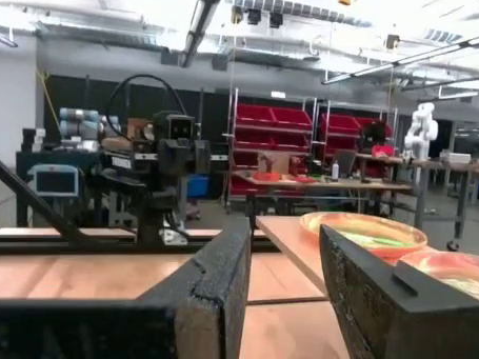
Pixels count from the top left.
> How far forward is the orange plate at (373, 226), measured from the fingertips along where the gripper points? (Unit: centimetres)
Roughly 33.4 centimetres.
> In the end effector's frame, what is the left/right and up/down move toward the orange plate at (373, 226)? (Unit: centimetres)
Move the gripper 17.0 centimetres right and 19.0 centimetres down.
